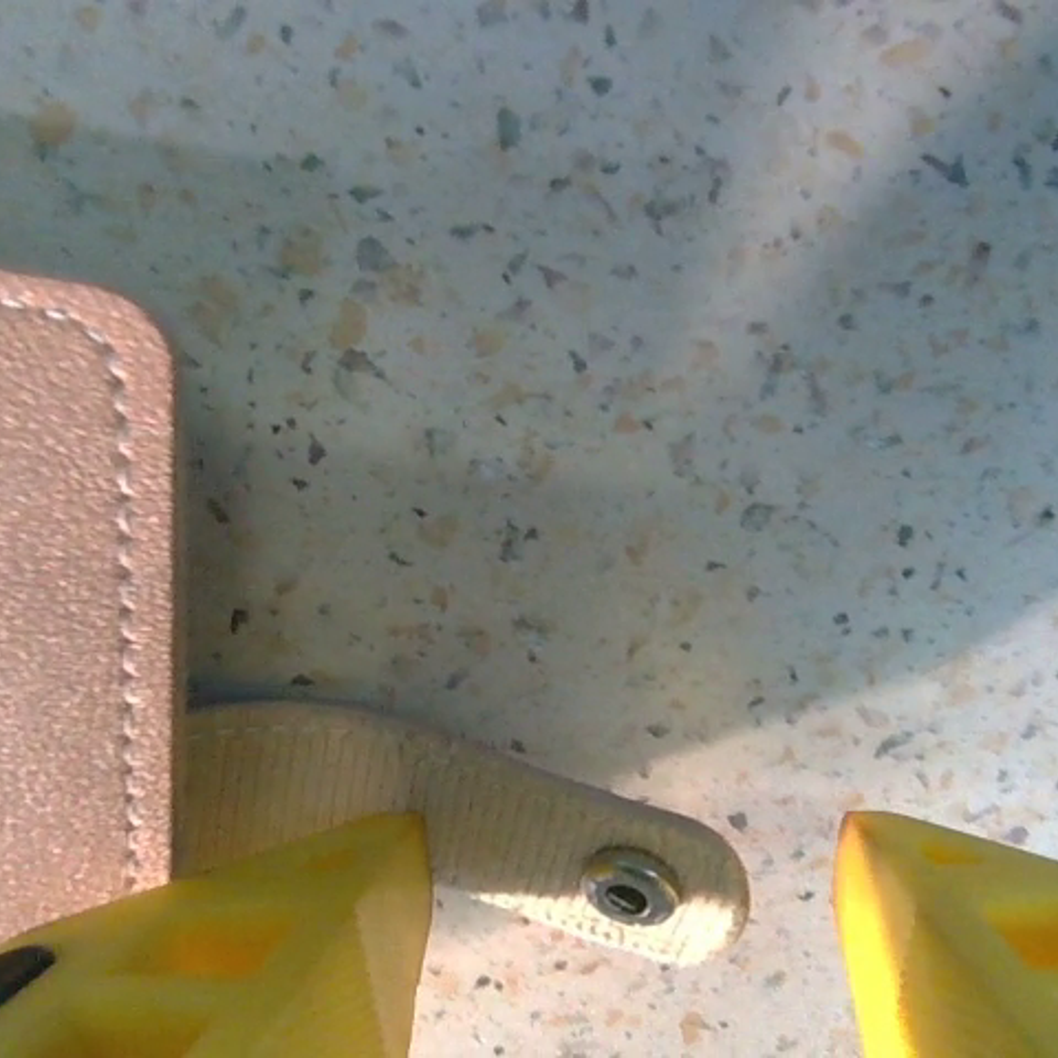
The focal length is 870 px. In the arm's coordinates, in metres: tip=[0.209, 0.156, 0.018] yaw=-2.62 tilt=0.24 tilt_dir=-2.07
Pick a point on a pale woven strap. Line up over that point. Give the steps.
Pale woven strap: at (276, 770)
Where the gripper would land: (629, 847)
Error right in the picture ≈ -0.036 m
Error up in the picture ≈ 0.013 m
Picture right, in the arm's axes = (cos(yaw), sin(yaw)) = (cos(-2.62), sin(-2.62)) = (-0.867, -0.498)
Picture up, in the arm's axes = (-sin(yaw), cos(yaw)) = (0.498, -0.867)
Move = error right × picture right + error up × picture up = -0.036 × (-0.867, -0.498) + 0.013 × (0.498, -0.867) = (0.038, 0.007) m
Goal = tip + move = (0.209, 0.156) + (0.038, 0.007) = (0.247, 0.163) m
Length of the move = √(0.038² + 0.007²) = 0.039 m
Lined up to begin with (within 0.02 m)? 0.039 ≥ 0.02, so no
